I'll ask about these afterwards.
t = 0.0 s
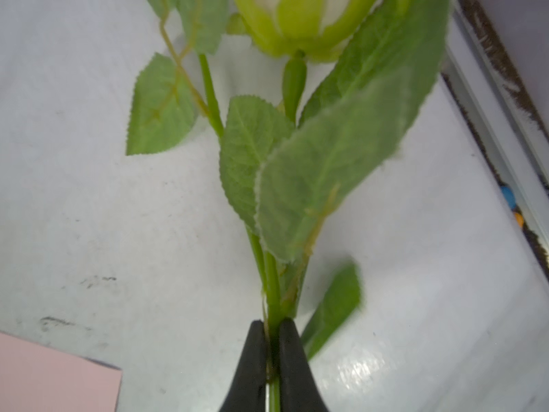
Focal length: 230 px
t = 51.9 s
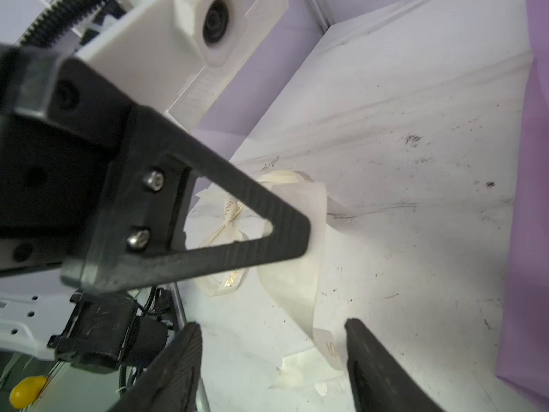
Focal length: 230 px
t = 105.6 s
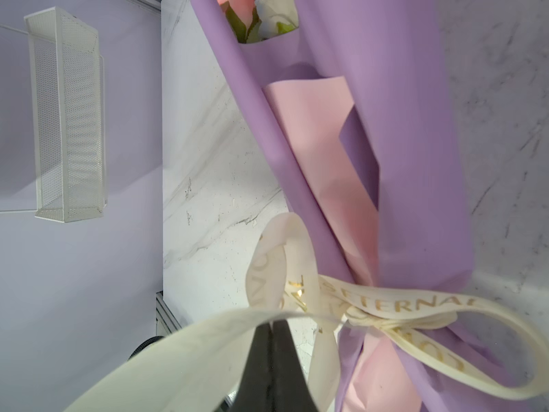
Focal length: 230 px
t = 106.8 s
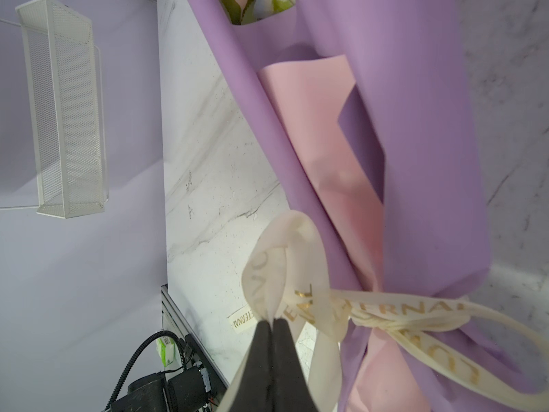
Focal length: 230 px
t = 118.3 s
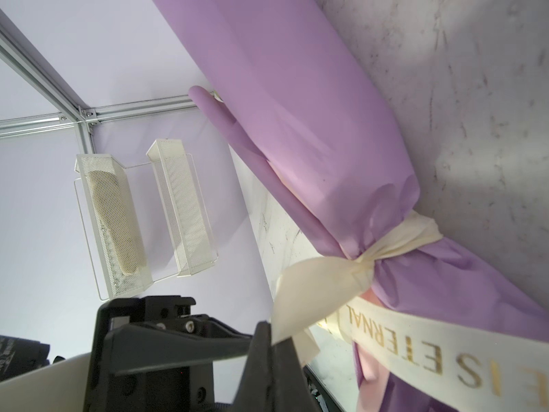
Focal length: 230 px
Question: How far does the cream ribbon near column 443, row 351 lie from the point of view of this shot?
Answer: roughly 89 millimeters

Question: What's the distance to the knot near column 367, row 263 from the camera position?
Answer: roughly 123 millimeters

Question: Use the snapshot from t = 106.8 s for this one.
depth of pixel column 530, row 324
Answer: roughly 119 millimeters

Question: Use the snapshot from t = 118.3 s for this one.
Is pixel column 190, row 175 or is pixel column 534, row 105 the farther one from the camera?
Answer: pixel column 190, row 175

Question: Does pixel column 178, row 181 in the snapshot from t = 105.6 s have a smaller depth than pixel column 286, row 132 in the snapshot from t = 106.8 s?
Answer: no

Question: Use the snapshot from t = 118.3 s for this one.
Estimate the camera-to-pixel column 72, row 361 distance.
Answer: roughly 139 millimeters

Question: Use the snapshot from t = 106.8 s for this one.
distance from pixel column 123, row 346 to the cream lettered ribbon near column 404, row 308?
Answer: roughly 772 millimeters

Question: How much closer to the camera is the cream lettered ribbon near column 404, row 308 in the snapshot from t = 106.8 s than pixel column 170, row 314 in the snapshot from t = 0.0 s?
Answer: 22 millimeters

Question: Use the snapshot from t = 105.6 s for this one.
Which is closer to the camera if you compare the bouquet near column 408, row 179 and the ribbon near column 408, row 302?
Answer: the bouquet

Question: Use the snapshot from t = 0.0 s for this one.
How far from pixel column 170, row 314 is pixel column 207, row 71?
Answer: roughly 119 millimeters

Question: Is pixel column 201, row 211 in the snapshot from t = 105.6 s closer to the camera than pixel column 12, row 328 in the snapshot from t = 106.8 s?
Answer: yes

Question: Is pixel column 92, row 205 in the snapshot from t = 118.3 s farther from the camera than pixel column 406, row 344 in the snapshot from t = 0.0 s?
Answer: yes

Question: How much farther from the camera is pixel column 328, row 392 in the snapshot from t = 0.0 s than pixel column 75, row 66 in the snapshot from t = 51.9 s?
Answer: 55 millimeters

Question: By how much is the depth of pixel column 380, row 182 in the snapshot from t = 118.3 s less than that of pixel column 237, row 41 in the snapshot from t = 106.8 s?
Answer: 31 millimeters

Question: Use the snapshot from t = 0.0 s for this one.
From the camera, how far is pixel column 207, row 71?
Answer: roughly 113 millimeters

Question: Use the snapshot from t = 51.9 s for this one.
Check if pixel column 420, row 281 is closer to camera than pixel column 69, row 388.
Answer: yes

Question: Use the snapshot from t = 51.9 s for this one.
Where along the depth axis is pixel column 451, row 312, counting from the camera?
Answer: roughly 190 millimeters

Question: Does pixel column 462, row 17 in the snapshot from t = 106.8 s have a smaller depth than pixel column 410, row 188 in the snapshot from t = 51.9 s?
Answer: yes

